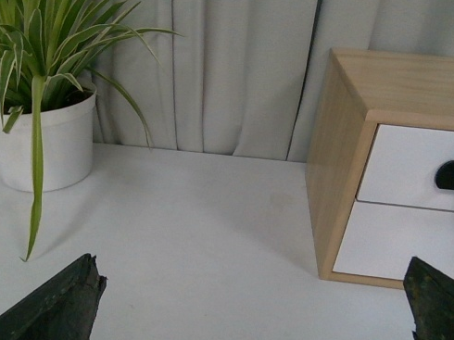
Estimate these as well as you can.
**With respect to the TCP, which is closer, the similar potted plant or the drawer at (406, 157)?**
The drawer

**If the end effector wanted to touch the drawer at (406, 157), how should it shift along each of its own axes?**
6.5 inches to the right, 2.5 inches down and 9.0 inches forward

